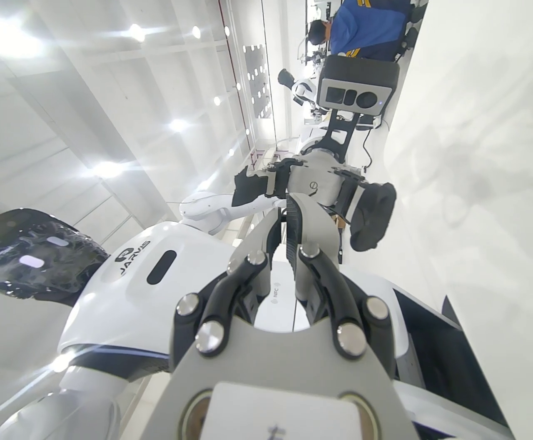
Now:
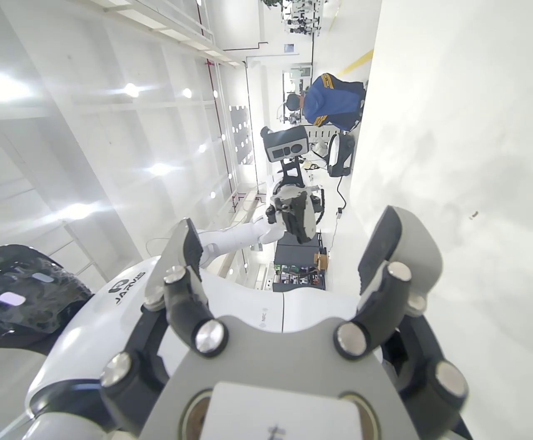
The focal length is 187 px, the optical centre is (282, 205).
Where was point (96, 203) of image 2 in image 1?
[125, 162]
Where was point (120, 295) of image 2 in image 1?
[124, 265]
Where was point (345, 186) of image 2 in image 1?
[373, 140]
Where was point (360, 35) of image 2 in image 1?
out of view
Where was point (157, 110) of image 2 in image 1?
[166, 56]
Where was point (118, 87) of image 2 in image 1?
[122, 28]
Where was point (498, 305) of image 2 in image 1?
out of view
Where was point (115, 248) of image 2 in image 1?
[148, 203]
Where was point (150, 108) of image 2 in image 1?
[159, 55]
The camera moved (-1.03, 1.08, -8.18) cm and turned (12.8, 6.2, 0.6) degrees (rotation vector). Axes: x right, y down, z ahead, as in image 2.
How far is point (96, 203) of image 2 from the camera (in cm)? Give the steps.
In image 1: (125, 162)
Lens distortion: small
Corrected for the turn = (125, 162) rotated by (-12.8, -6.2, -0.6) degrees = (92, 204)
Disparity in x = 92 - 96 = -4 px, too small to triangulate
Depth by eye ~ 356.9 cm
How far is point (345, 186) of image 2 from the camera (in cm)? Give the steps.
In image 1: (373, 140)
Lens distortion: small
Corrected for the turn = (373, 140) rotated by (-12.8, -6.2, -0.6) degrees = (345, 185)
Disparity in y = 185 - 186 = -1 px, too small to triangulate
Depth by eye ~ 325.3 cm
